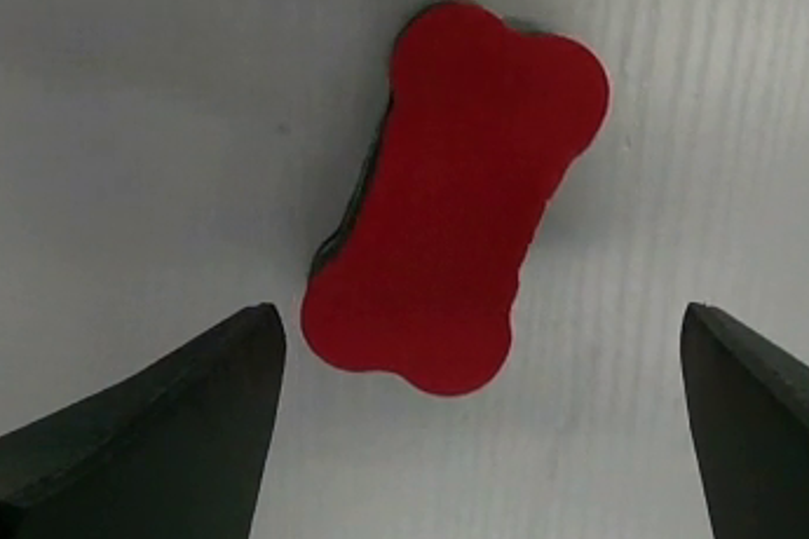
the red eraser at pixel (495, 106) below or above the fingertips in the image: above
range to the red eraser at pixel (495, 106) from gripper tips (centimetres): 3.9
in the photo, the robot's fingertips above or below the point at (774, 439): above
